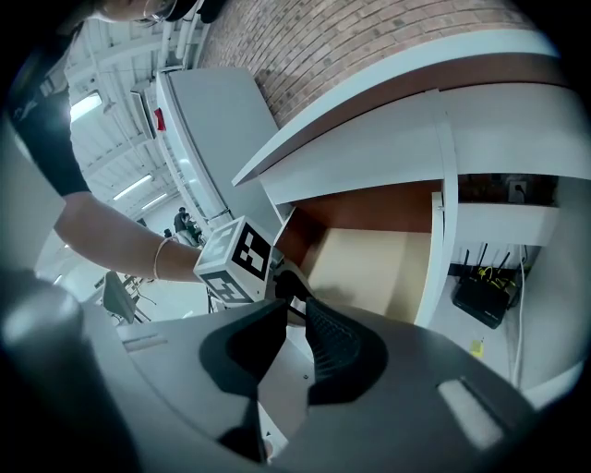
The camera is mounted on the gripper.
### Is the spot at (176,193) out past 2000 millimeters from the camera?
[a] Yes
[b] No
a

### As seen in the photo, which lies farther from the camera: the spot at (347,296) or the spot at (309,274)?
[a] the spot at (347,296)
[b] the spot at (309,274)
b

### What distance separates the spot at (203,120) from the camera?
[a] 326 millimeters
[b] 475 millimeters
b

